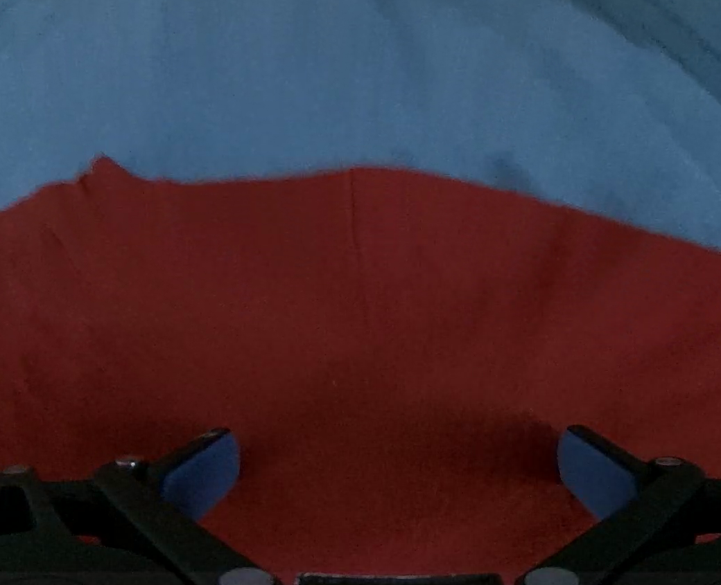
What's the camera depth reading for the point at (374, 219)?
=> Roughly 181 mm.
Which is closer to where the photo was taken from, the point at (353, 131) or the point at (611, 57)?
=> The point at (353, 131).
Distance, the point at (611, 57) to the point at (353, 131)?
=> Roughly 171 mm.
